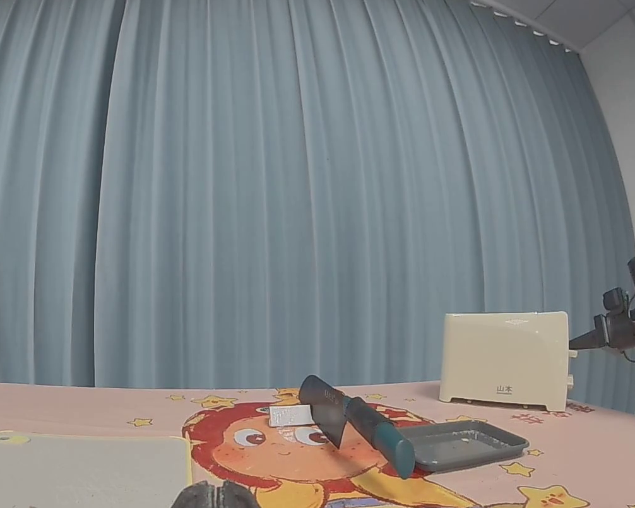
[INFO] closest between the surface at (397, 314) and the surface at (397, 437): the surface at (397, 437)
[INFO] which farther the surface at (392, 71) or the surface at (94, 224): the surface at (392, 71)
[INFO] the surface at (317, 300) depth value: 118.8 centimeters
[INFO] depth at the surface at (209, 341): 105.6 centimeters
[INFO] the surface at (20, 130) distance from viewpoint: 100.3 centimeters
